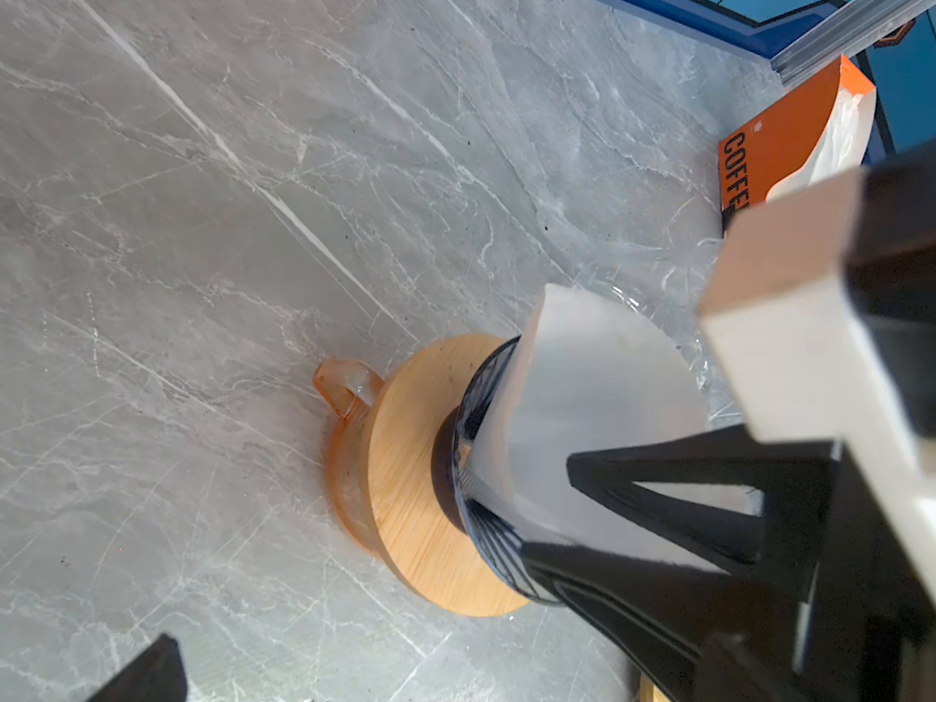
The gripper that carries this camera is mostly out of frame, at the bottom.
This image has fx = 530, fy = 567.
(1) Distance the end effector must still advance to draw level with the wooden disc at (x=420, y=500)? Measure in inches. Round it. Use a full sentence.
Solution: The along-axis distance from the fingertips to the wooden disc at (x=420, y=500) works out to 5 inches.
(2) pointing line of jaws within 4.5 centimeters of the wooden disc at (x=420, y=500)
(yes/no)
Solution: no
